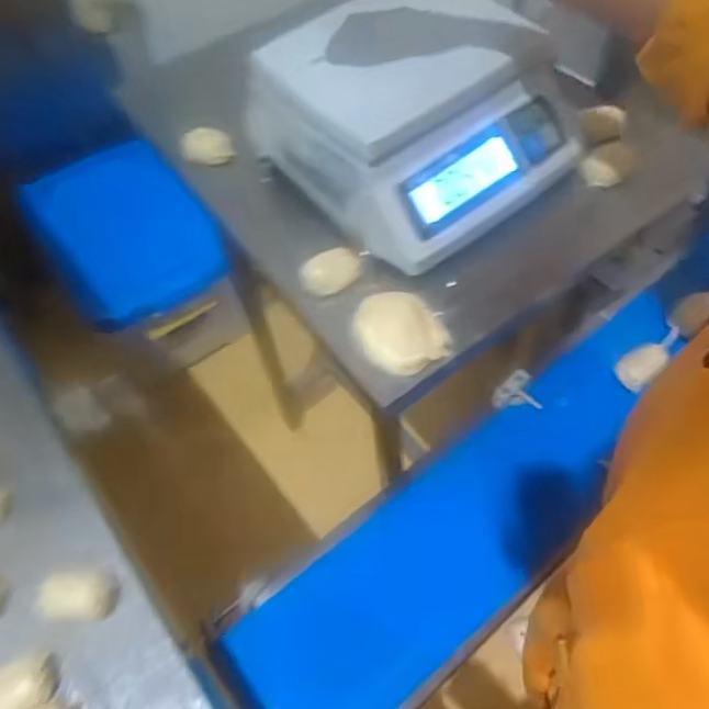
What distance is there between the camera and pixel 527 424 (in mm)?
714

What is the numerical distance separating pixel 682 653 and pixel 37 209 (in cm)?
201.6

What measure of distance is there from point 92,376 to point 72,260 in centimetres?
36.6

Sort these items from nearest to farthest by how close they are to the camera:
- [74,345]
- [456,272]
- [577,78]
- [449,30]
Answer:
[456,272] → [449,30] → [577,78] → [74,345]

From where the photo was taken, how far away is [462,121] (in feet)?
1.899

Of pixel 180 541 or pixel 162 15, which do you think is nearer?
pixel 162 15

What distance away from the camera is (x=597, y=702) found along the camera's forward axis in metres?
0.239

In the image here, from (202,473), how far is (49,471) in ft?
3.363

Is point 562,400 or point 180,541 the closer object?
point 562,400

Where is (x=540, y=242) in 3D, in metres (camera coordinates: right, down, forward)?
(0.187, -0.113, 0.619)

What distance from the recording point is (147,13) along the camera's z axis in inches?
54.41

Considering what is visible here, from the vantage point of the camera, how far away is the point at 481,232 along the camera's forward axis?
0.594m

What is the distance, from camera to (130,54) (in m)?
1.488

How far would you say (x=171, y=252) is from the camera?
6.370 feet

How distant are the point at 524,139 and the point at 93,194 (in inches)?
61.80

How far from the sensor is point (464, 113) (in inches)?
22.69

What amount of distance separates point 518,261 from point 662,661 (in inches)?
17.90

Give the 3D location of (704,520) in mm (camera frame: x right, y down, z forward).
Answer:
(117, 56, 205)

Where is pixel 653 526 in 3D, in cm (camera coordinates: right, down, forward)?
(10.8, 6.2, 22.2)

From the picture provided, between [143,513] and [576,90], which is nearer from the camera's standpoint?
[576,90]

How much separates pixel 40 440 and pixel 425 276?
44.5 cm

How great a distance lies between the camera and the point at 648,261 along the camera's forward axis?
898 millimetres

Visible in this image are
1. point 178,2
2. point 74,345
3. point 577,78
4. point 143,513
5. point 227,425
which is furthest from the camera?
point 74,345
